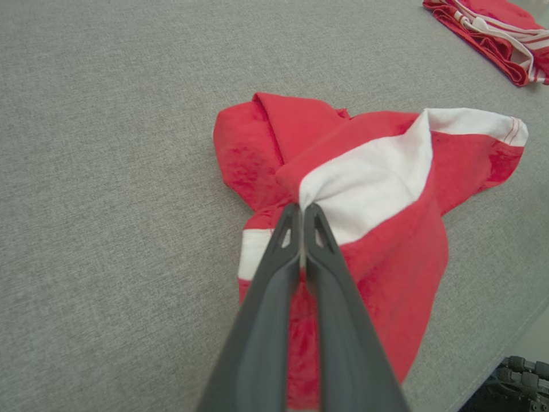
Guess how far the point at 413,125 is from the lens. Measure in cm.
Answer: 16.3
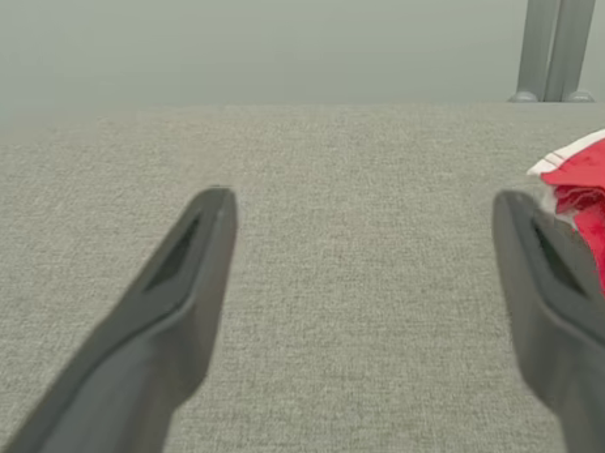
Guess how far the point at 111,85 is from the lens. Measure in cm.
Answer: 79.6
